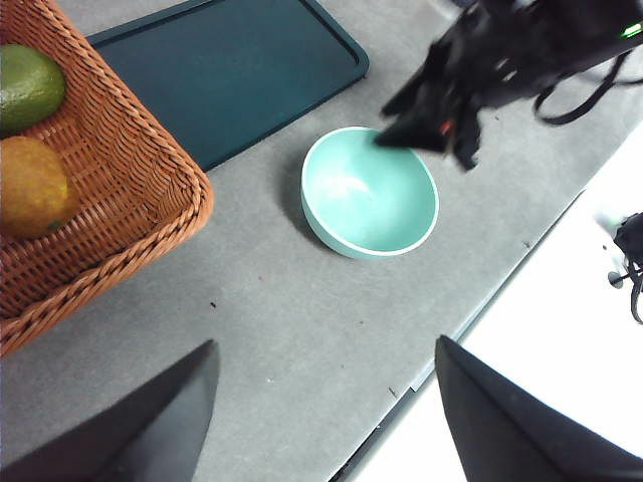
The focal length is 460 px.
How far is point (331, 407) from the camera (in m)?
0.350
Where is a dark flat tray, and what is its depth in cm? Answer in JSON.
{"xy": [231, 70], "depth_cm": 44.5}
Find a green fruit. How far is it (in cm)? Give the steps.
Position in the image: (27, 85)
Edge pixels: (33, 48), (33, 125)
Size in pixels = 125 - 48 = 77 px
Real size ≈ 5.4 cm
Distance = focal length * real size / size in pixels = 460 * 5.4 / 77 = 32.3 cm
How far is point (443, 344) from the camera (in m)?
0.115
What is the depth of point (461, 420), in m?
0.103
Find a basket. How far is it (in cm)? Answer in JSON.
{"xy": [121, 190], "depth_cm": 36.0}
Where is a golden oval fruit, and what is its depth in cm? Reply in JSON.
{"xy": [29, 186], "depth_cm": 29.4}
